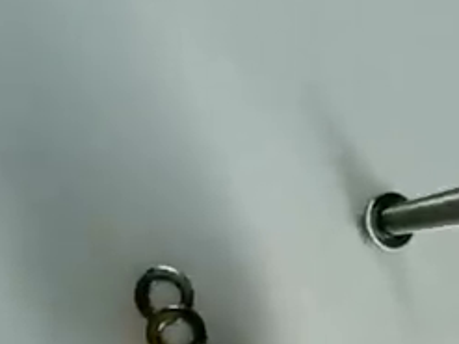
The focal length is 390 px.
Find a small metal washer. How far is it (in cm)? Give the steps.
Pixel: (170, 315)
Endpoints: (145, 334), (205, 334)
Size in the image = 205 - 145 = 60 px
Actual size ~ 1.9 cm
Depth = focal length * actual size / size in the image = 390 * 1.9 / 60 = 12.3 cm
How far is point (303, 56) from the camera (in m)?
0.136
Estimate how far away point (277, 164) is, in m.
0.130
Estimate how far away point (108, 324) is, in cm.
12.3
